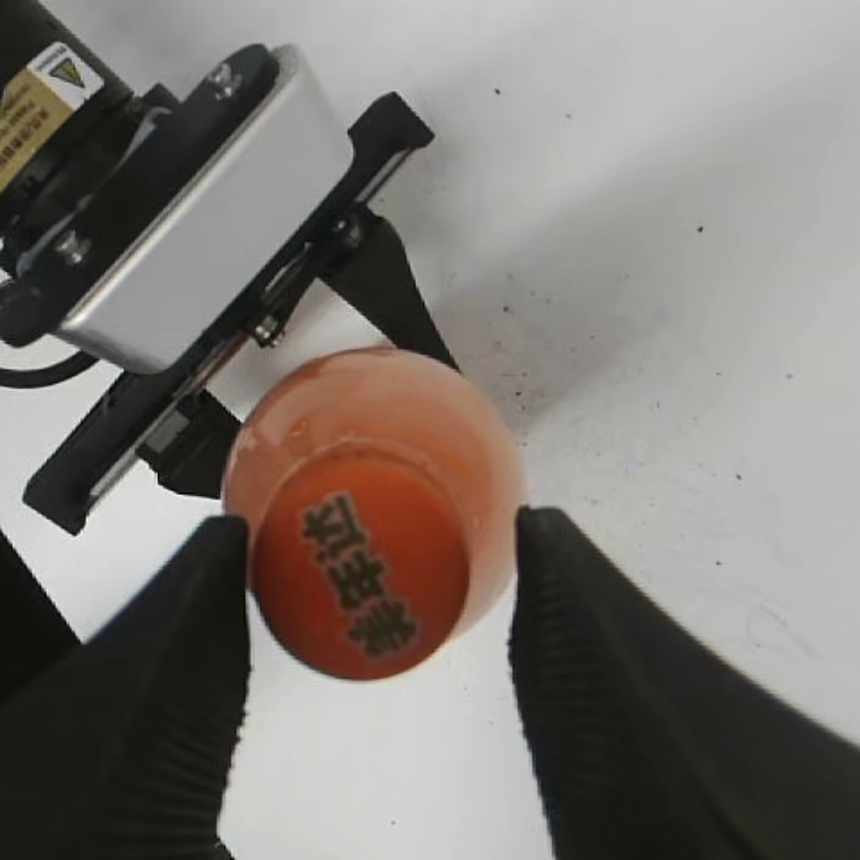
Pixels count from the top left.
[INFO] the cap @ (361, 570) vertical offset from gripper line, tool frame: up 6mm
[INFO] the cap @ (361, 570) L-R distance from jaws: left 3mm
